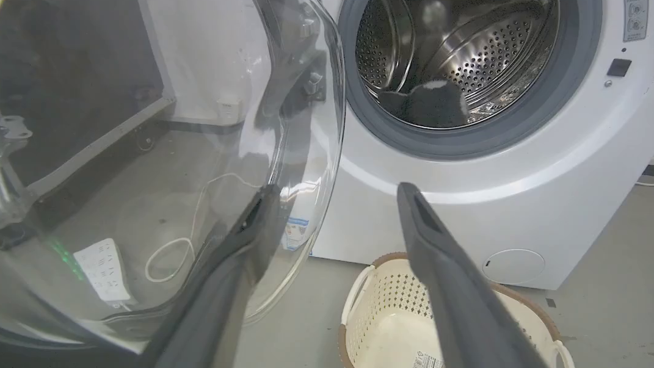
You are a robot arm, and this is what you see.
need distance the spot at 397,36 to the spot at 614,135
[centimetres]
50.7 centimetres.
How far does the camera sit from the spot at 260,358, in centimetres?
55.9 centimetres.
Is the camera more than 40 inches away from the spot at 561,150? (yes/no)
No.
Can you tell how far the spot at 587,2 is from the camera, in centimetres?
31.7 centimetres.
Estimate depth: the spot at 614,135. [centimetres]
38.4 centimetres.
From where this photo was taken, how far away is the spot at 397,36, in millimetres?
722 millimetres.
